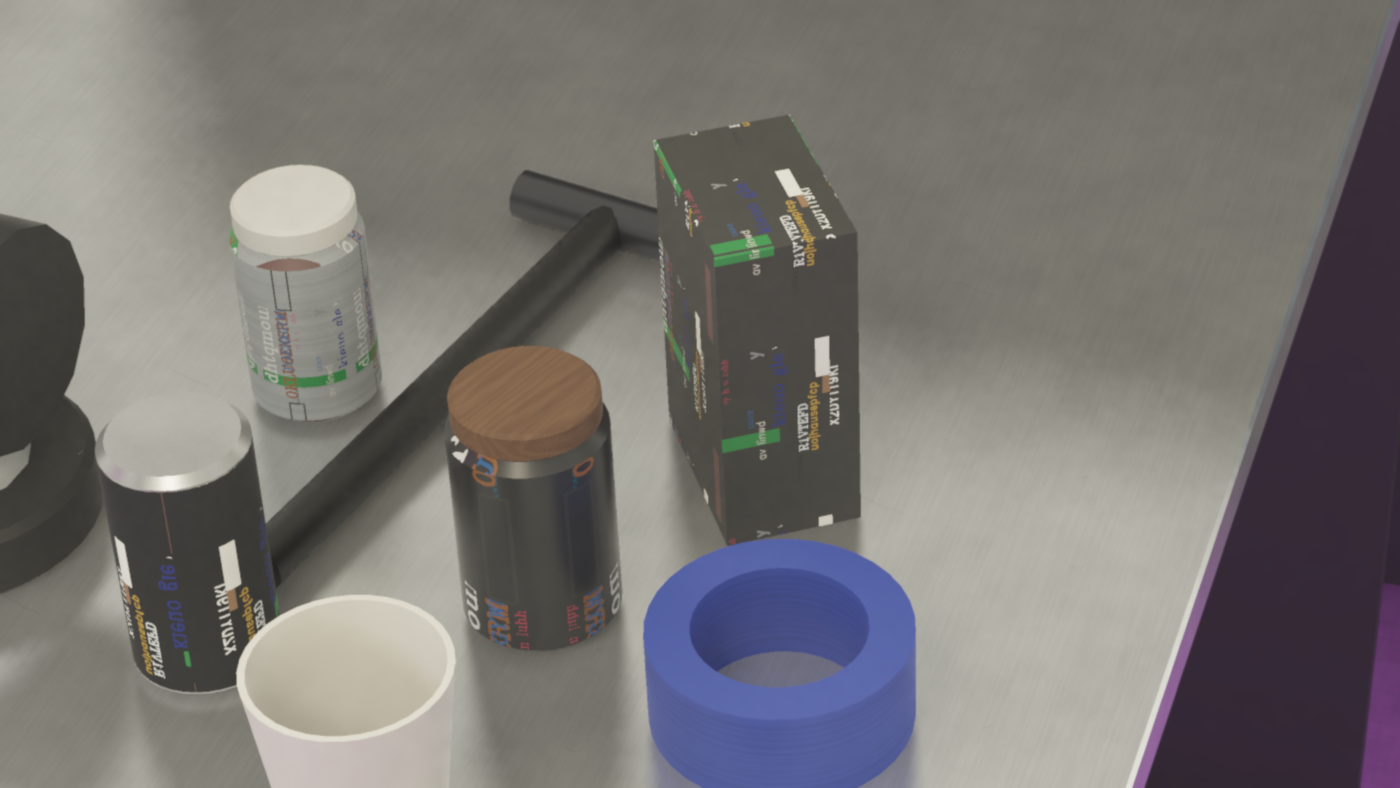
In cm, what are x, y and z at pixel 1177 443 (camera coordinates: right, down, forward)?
(22.5, 2.3, 157.9)

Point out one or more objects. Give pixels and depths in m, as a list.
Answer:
- hammer (499, 327): 1.633 m

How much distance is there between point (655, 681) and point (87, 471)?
0.310 m

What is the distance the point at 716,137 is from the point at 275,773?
1.213 ft

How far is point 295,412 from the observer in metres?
1.607

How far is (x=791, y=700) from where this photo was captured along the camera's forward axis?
137.7 centimetres

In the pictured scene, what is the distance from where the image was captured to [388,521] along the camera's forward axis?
1555mm

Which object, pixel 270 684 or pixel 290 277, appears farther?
pixel 290 277

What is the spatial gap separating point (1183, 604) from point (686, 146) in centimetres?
30.1

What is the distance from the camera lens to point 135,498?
1.397 m

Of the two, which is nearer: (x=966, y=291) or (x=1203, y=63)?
(x=966, y=291)

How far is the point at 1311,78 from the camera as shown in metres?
1.827

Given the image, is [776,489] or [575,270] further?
[575,270]

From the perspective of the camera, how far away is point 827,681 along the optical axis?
54.56 inches

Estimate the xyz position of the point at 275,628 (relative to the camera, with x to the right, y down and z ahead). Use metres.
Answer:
(-0.169, 0.094, 1.340)

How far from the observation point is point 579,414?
1.413 metres

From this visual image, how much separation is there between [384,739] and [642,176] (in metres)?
0.553

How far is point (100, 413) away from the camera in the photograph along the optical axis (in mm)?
1630
